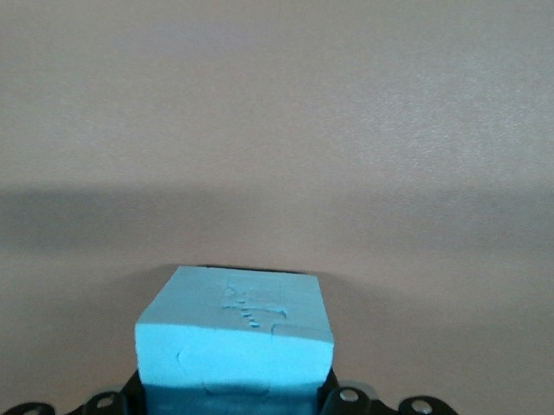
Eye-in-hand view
**Question:** Find a light blue block and give the pixel.
**Answer:** (232, 342)

**Question:** Please tell me the depth of the spot at (478, 147) as seen from the camera. Give it in cm. Use a full sentence.
**Answer:** The distance between the lens and the spot at (478, 147) is 17.6 cm.

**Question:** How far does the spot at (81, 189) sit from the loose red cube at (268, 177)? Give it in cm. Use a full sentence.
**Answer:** I don't see the loose red cube anywhere in the frame.

